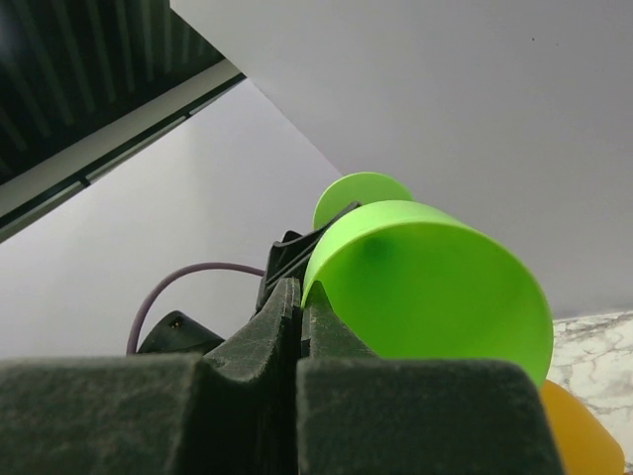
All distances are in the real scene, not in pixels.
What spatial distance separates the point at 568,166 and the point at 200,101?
2729 mm

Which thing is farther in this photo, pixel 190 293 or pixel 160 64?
pixel 160 64

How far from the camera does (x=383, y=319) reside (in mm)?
184

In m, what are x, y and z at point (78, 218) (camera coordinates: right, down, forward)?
(-0.489, -0.039, 0.796)

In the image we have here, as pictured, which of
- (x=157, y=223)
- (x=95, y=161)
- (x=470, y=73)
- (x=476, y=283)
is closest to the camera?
(x=476, y=283)

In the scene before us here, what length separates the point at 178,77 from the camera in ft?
9.261

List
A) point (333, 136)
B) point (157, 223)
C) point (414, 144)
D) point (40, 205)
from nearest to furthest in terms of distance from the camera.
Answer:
1. point (414, 144)
2. point (157, 223)
3. point (333, 136)
4. point (40, 205)

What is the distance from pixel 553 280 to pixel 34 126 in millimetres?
2755

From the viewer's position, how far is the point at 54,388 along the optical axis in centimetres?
3.2

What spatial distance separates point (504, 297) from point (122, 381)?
148 mm

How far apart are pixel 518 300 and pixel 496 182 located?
641mm

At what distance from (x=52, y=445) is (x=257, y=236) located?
2.895 feet

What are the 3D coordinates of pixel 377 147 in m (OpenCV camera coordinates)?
(0.137, -0.202, 0.869)

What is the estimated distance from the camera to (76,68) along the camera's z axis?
7.408 feet

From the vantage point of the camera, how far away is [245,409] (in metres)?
0.047

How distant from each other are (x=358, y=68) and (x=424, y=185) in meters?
0.284

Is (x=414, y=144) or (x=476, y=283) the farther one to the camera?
(x=414, y=144)

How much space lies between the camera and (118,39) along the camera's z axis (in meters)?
2.325

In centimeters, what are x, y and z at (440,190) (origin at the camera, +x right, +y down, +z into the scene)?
(26.6, -10.0, 83.1)

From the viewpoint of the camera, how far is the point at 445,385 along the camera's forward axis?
0.031 meters

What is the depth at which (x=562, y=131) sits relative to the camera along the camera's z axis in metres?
0.573

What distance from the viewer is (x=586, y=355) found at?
695mm

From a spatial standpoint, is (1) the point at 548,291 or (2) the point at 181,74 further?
(2) the point at 181,74
